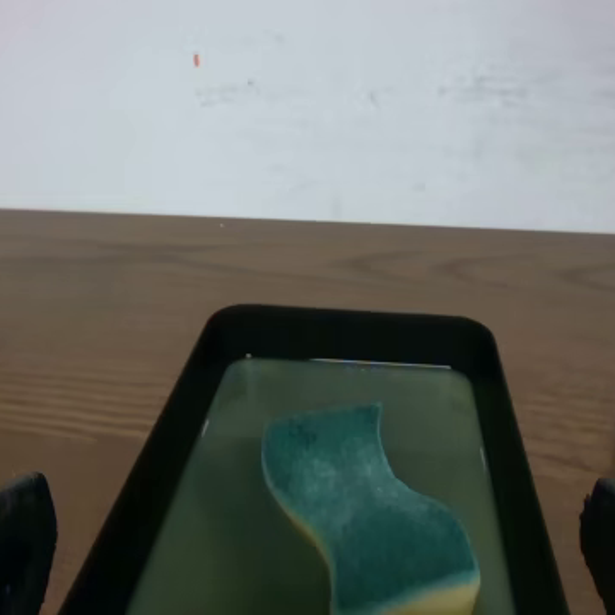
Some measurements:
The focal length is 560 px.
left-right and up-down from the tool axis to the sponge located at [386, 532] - right: 0.030 meters, down: 0.122 meters
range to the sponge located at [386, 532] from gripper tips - 0.162 meters
